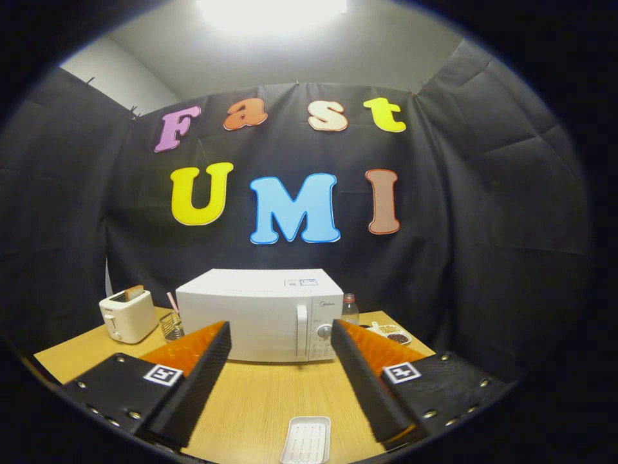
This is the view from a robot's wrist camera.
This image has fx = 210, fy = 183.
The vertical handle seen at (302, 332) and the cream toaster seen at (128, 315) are 20.8 inches apart.
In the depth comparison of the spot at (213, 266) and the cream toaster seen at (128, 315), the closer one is the cream toaster seen at (128, 315).
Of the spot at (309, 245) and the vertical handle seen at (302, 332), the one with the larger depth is the spot at (309, 245).
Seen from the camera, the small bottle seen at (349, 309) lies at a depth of 19.4 inches.
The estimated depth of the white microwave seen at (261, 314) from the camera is 17.1 inches.
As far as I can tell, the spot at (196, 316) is 16.4 inches from the camera.
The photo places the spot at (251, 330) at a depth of 17.0 inches.
